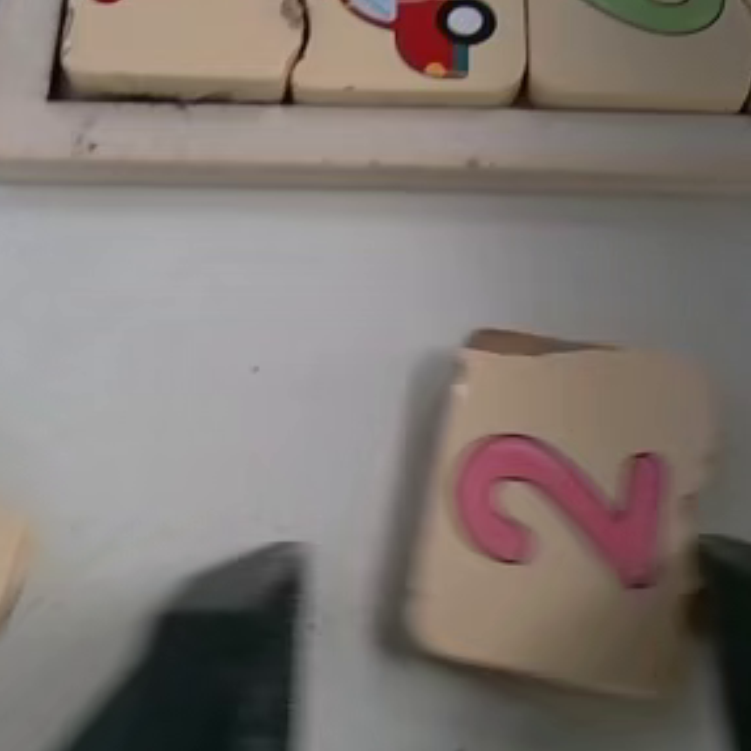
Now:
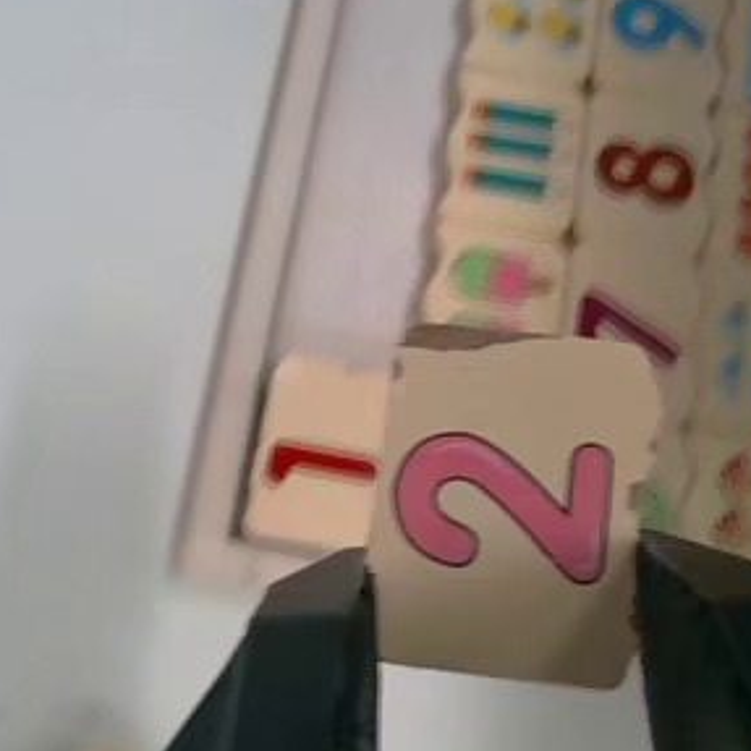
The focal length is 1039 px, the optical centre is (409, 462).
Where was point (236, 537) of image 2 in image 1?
[57, 94]
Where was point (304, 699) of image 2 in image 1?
on the gripper
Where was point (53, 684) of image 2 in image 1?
out of view
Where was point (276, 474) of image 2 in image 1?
out of view
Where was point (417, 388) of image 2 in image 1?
moved
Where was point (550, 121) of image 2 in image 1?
out of view
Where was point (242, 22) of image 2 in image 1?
out of view
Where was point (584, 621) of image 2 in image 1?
moved
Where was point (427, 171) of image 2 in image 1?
out of view
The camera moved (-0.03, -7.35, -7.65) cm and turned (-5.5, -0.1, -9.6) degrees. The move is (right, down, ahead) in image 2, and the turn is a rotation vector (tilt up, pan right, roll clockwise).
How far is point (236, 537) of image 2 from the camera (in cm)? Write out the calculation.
Match in image 1: (57, 94)
Lens distortion: small
Corrected for the turn = (57, 94) rotated by (5.5, 0.1, 9.6) degrees = (122, -79)
Disparity in y = -79 - 537 = -616 px
Pixels from centre = -79 - 462 = -541 px
Depth = (focal length * move down - pixels from centre * move ahead) / disparity = (1039 * (-7.35) - (-541) * (-7.65)) / (-616) = (-7636.65 - 4138.65) / (-616) = -11775.3 / (-616) = 19.1 cm
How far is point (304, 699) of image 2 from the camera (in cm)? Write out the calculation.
Match in image 1: it moves with the camera, so can't triangulate
Depth by eye ≈ 7.3 cm
